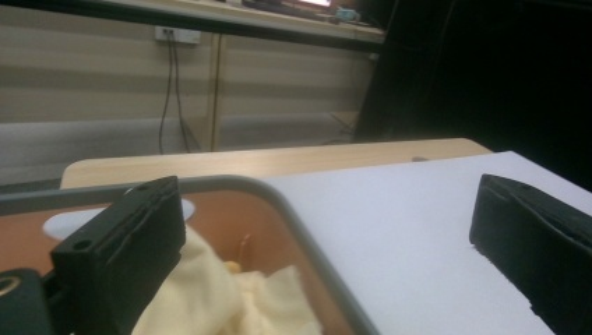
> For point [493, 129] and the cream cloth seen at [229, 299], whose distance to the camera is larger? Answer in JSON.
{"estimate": "point [493, 129]"}
